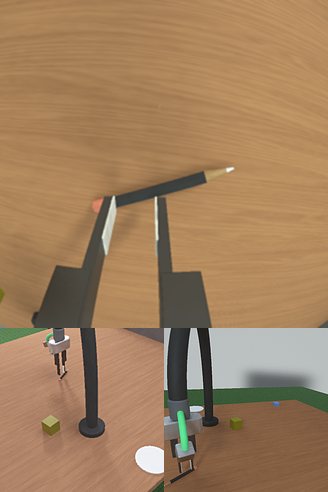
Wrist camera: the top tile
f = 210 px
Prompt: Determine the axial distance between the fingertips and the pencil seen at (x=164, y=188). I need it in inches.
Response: 0.4 inches

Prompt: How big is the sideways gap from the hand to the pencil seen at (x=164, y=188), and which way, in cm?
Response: 1.8 centimeters right

